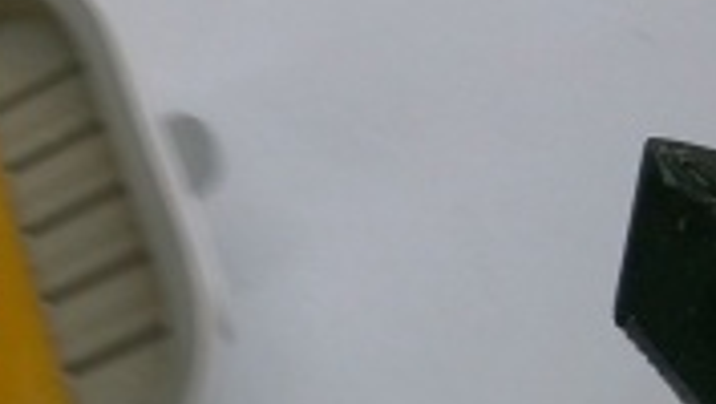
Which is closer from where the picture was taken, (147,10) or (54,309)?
(54,309)

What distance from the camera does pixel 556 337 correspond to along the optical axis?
0.25 metres

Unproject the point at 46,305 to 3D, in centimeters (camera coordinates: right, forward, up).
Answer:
(-6.8, 18.5, -2.3)

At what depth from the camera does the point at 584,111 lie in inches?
11.42

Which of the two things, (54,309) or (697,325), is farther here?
(54,309)

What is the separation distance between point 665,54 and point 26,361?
0.23m

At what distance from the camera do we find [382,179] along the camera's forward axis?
25.9 centimetres

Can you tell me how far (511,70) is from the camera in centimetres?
29.0

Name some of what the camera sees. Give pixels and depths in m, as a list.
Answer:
- pale ribbed dish [188, 288]: 0.185 m

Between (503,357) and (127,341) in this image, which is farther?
(503,357)

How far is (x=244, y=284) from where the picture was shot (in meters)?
0.23

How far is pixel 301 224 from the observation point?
0.24 m

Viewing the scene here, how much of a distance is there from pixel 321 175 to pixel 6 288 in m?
0.10

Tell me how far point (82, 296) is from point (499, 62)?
16.1 cm

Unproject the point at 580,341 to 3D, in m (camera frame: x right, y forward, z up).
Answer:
(0.061, 0.253, -0.039)

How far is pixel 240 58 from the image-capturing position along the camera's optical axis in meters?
0.27

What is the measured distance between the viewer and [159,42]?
259 mm

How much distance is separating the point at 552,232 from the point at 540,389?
0.05 metres
